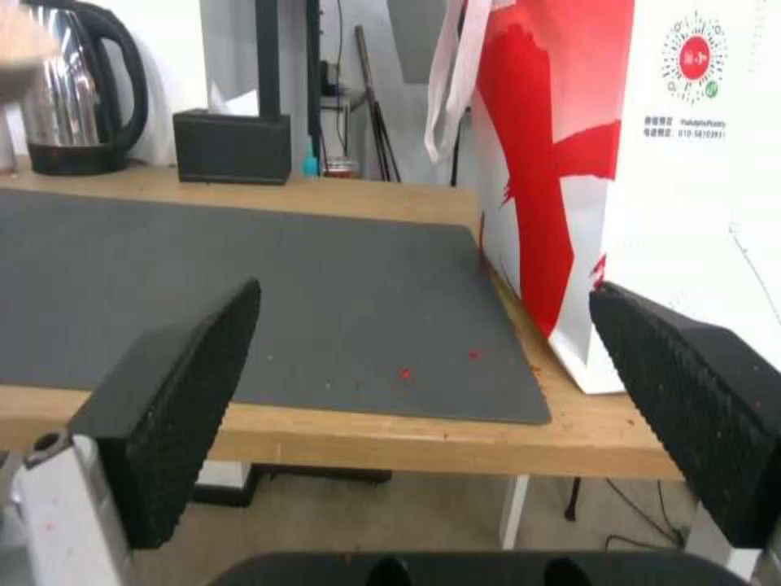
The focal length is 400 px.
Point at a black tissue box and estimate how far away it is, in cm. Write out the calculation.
Position in the image: (220, 149)
Endpoints: (175, 144), (290, 148)
Size in pixels = sqrt((290 - 175)^2 + (148 - 144)^2) = 115 px
Actual size ≈ 21.1 cm
Distance = focal length * actual size / size in pixels = 400 * 21.1 / 115 = 73.4 cm
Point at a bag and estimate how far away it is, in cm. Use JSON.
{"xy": [568, 80], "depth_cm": 29.0}
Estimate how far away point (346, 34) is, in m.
2.714
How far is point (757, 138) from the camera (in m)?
0.278
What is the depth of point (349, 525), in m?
1.203
